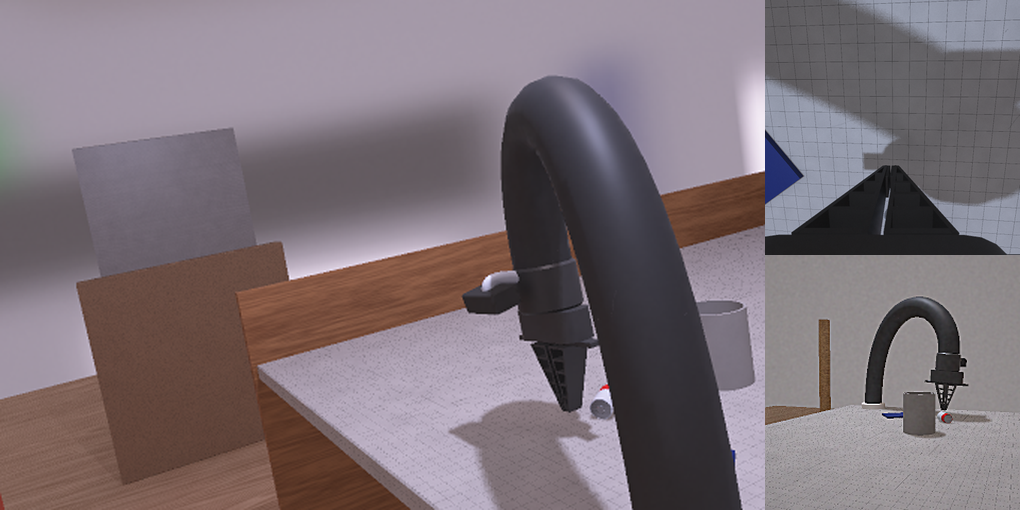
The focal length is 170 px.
> what is distance of the spot at pixel (925, 132) to the camera
[inches]
6.2
> Judging from the image, how far is the spot at pixel (800, 116) from the spot at pixel (925, 132), in inches?
4.9
> Give an estimate of the distance between the spot at pixel (963, 142) and the spot at pixel (774, 93). [inches]
7.5
> How far back from the lens is the spot at pixel (917, 144), in inches?
6.4
> What depth does the camera see the spot at pixel (944, 185) at, in inches?
6.5
> I want to know how far the spot at pixel (800, 116) is from the camera. [inches]
6.8
